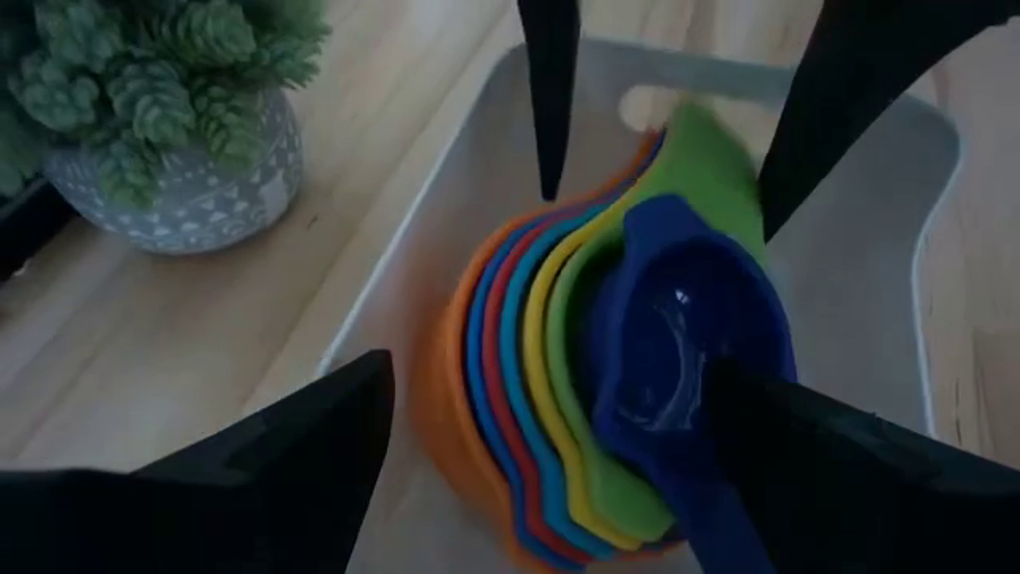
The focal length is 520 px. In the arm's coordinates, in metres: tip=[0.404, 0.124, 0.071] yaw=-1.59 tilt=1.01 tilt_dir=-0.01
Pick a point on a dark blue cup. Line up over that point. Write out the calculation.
Dark blue cup: at (686, 354)
Spot straight below the gripper: (561, 382)
Offset right in the image: about 0.026 m
Offset up in the image: about 0.003 m
Image right, in the arm's axes = (cos(yaw), sin(yaw)) = (cos(-1.59), sin(-1.59)) = (-0.019, -1.000)
Image up, in the arm's axes = (-sin(yaw), cos(yaw)) = (1.000, -0.019)
Move = offset right * image right + offset up * image up = 0.026 * (-0.019, -1.000) + 0.003 * (1.000, -0.019) = (0.003, -0.026) m
New position = tip + move = (0.404, 0.124) + (0.003, -0.026) = (0.407, 0.098) m
Distance to move = sqrt(0.003^2 + (-0.026)^2) = 0.026 m
Already lined up (within 0.02 m)? 0.026 >= 0.02, so no
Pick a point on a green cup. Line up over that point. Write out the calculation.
Green cup: at (711, 176)
Spot straight below the gripper: (561, 382)
Offset right in the image: about 0.039 m
Offset up in the image: about 0.047 m
Image right, in the arm's axes = (cos(yaw), sin(yaw)) = (cos(-1.59), sin(-1.59)) = (-0.019, -1.000)
Image up, in the arm's axes = (-sin(yaw), cos(yaw)) = (1.000, -0.019)
Move = offset right * image right + offset up * image up = 0.039 * (-0.019, -1.000) + 0.047 * (1.000, -0.019) = (0.046, -0.040) m
New position = tip + move = (0.404, 0.124) + (0.046, -0.040) = (0.450, 0.084) m
Distance to move = sqrt(0.046^2 + (-0.040)^2) = 0.061 m
Already lined up (within 0.02 m)? 0.061 >= 0.02, so no
